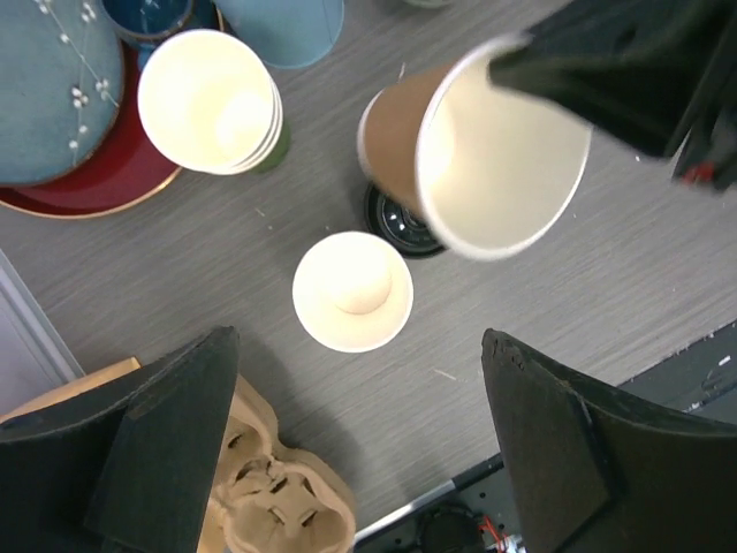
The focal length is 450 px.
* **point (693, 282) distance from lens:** 44 cm
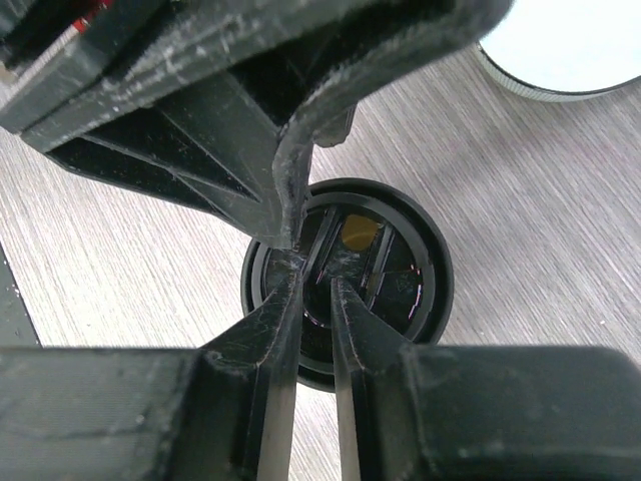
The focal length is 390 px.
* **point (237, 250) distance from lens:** 29 cm
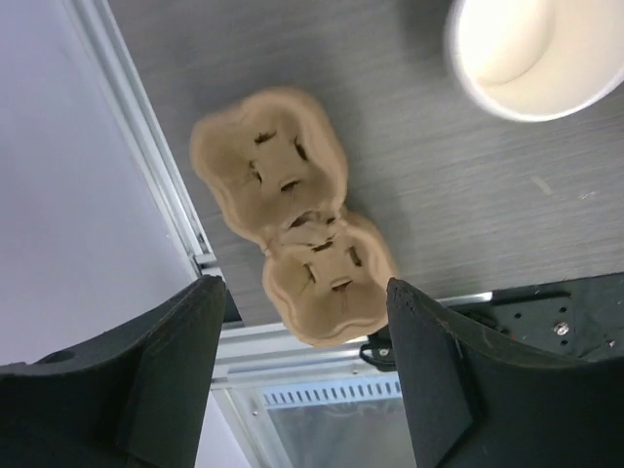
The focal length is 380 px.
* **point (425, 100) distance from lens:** 31 cm
